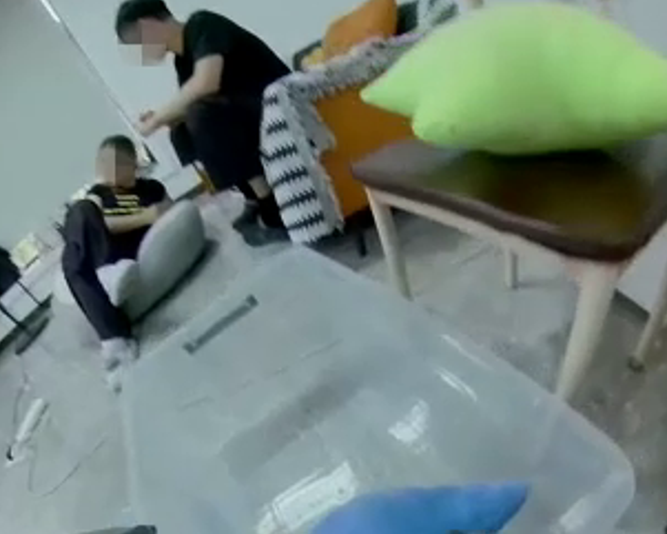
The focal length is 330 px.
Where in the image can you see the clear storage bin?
(306, 399)

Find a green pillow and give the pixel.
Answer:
(537, 78)

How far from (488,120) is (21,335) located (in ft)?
11.77

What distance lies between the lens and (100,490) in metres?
0.65

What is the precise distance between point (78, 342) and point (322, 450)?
1706 mm

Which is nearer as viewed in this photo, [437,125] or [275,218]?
[437,125]

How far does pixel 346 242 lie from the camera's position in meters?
1.22

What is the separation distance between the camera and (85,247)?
1.16 m

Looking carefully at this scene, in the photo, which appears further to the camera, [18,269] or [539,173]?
[18,269]

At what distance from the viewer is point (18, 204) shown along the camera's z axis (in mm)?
2333

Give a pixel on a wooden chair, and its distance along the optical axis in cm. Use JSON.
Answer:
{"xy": [583, 202], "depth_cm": 27.0}

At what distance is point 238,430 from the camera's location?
68.0cm

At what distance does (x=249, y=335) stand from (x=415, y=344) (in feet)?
1.16

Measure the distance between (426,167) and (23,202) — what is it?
344.0cm

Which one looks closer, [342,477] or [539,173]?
[539,173]

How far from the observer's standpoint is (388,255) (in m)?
0.59

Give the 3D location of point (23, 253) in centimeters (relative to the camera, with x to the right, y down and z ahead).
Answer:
(-284.7, -33.2, 246.2)

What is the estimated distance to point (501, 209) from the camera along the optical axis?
29.9cm

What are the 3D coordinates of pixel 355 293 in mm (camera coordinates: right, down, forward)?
(34, 40, 520)

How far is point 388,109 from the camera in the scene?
0.43 metres
